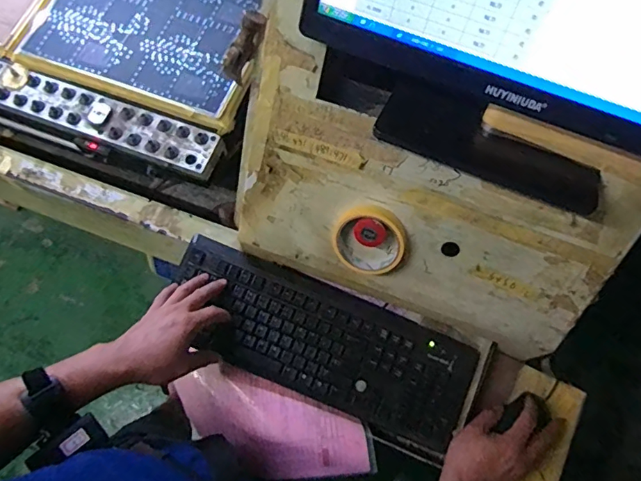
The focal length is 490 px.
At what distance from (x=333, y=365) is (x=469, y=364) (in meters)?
0.20

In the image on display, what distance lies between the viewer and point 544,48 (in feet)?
1.40

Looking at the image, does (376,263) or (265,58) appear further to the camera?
(376,263)

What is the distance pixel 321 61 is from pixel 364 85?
6.5cm

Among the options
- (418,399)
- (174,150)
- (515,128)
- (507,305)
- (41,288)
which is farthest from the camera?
(41,288)

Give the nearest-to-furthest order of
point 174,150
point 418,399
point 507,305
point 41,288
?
point 507,305
point 418,399
point 174,150
point 41,288

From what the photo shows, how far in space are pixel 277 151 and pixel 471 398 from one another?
17.16 inches

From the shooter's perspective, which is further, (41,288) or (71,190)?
(41,288)

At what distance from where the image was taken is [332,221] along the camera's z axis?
2.041ft

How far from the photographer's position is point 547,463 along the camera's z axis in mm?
690

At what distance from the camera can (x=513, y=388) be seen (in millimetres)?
716

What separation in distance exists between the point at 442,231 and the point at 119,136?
0.56 m

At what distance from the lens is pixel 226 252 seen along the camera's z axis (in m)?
0.72

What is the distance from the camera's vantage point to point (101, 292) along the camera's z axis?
1.73 m

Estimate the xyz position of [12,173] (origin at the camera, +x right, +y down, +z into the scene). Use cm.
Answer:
(-55.0, -12.0, 86.7)

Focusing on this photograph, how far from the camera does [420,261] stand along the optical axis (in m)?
0.62

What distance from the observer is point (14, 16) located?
90.0 cm

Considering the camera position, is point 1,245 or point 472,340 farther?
point 1,245

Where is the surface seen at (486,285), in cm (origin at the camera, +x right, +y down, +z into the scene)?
(20.8, 5.6, 61.0)

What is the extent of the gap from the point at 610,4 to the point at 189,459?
1.943ft

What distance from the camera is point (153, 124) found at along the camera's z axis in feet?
2.71

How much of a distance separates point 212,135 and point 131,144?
0.446 feet

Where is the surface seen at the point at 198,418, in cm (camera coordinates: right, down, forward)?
(-17.8, 25.9, 71.0)
